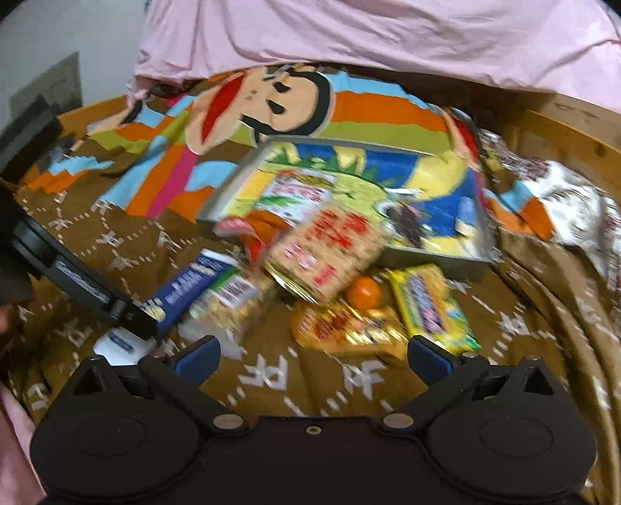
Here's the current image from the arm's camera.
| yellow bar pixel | x=428, y=306 |
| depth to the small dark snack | 347 mm |
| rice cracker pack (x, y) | x=330, y=252 |
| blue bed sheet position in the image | no blue bed sheet in view |
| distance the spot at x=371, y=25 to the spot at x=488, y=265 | 616 mm |
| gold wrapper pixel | x=349, y=329 |
